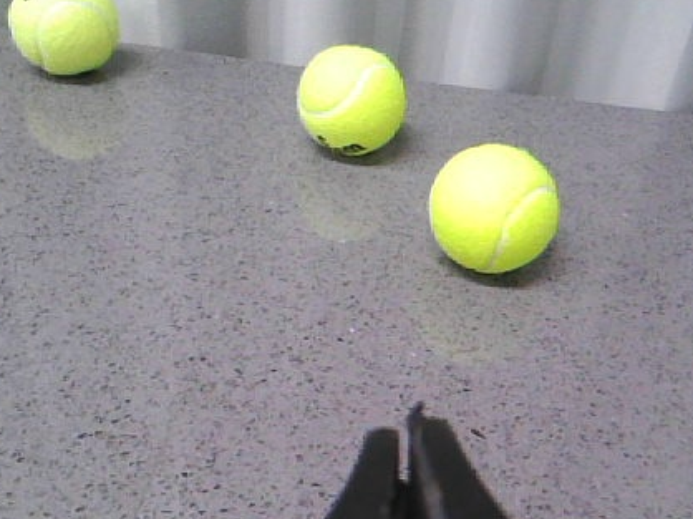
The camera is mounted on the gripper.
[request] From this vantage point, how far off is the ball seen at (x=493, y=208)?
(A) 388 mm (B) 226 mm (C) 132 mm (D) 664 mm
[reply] A
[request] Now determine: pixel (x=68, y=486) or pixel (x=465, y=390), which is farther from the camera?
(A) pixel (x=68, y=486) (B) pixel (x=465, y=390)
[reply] B
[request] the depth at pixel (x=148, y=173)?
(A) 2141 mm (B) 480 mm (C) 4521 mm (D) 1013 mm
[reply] B
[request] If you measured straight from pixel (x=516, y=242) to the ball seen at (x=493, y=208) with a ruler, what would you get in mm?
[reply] 22 mm
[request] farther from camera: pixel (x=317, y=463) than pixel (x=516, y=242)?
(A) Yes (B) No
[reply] B
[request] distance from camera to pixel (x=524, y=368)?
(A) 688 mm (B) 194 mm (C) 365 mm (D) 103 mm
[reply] C
